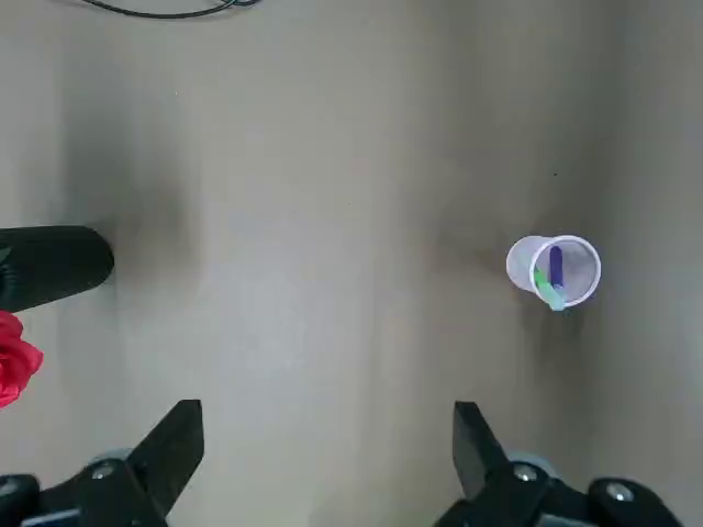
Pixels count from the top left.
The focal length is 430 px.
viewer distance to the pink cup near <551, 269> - 60.7 centimetres
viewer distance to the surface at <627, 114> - 60.0 centimetres
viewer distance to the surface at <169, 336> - 63.9 centimetres
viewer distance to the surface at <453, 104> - 59.8 centimetres
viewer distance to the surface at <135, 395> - 65.0 centimetres
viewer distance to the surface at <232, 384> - 64.9 centimetres
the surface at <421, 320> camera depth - 63.7 centimetres
